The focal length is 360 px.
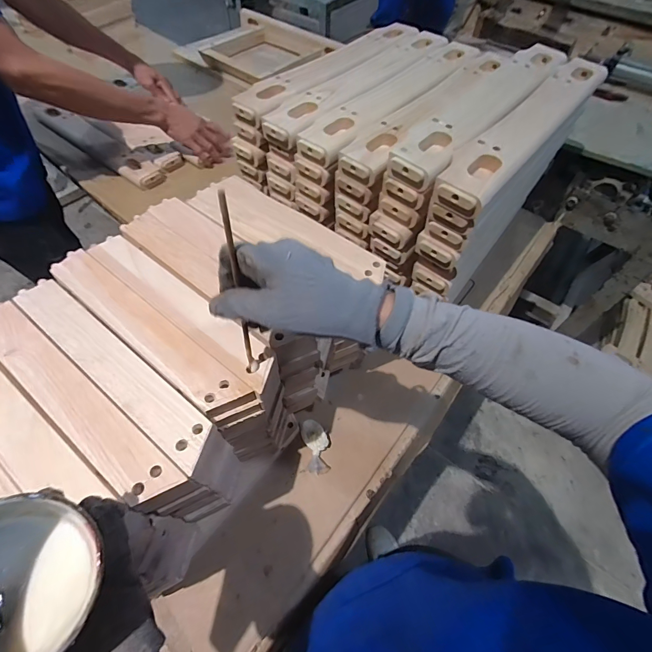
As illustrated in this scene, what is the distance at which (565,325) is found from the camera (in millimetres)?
1129

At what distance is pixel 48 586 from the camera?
0.645 ft

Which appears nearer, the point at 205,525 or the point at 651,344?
the point at 205,525

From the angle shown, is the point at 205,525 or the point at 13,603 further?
the point at 205,525

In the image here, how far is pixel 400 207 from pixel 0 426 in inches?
19.62

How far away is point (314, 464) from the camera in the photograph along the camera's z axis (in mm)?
511

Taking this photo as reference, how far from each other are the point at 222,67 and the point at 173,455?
1293 mm

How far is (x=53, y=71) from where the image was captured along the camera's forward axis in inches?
25.74

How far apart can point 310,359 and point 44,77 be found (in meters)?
0.734

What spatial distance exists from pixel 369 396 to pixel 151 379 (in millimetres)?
361

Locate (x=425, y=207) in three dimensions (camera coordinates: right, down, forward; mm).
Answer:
(133, -158, 474)

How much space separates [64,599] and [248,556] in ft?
1.028

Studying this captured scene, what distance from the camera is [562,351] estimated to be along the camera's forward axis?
25.2cm

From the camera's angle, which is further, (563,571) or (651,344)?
(651,344)

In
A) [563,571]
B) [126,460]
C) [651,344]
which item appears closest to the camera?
[126,460]

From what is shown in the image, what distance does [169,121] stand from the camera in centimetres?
81.4

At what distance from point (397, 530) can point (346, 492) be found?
812mm

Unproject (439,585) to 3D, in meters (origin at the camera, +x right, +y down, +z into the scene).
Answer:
(0.095, 0.217, 0.298)

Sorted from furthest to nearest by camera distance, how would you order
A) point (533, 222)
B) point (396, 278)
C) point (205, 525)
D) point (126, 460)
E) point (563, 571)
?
point (563, 571)
point (533, 222)
point (396, 278)
point (205, 525)
point (126, 460)

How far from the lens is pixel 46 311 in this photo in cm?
38.4

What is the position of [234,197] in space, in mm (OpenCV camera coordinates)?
(-127, -179, 497)

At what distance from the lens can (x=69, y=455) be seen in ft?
1.006

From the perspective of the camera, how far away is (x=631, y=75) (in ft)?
4.104
